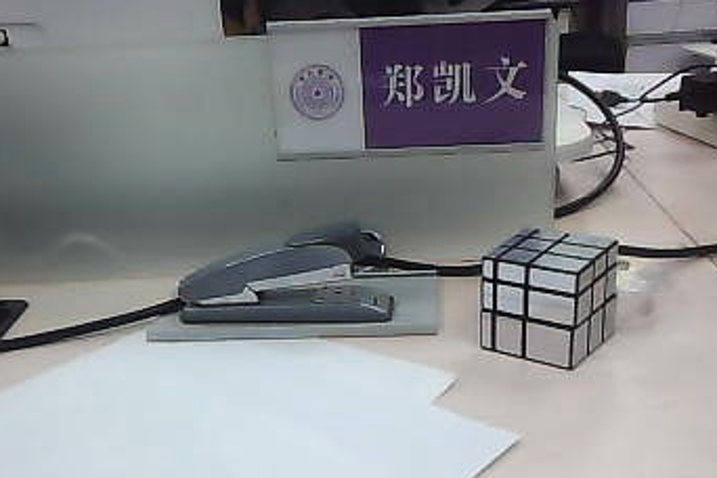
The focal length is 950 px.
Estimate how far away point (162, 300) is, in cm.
64.8
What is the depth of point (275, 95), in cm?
62.8
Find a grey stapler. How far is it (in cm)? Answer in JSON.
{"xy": [292, 281], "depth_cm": 58.6}
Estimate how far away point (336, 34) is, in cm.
60.8
